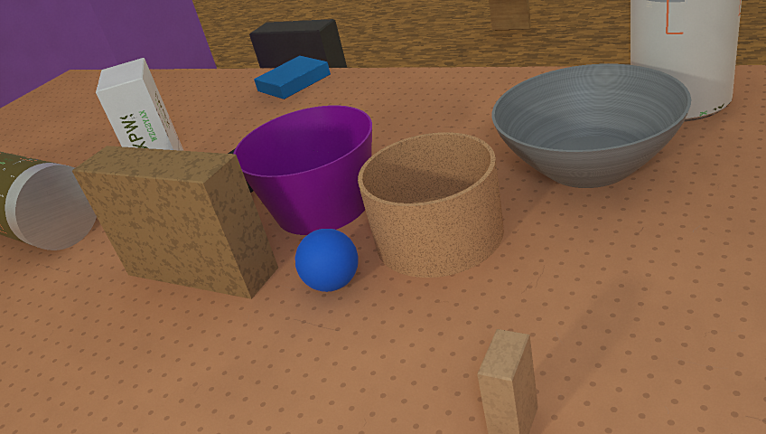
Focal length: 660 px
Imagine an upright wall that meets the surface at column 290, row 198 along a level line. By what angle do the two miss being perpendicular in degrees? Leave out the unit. 76
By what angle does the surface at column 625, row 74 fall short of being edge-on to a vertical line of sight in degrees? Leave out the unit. 20
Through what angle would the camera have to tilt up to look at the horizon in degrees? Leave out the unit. 33
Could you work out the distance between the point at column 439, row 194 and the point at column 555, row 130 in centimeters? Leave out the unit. 11
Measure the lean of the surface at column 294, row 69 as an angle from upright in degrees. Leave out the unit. 90
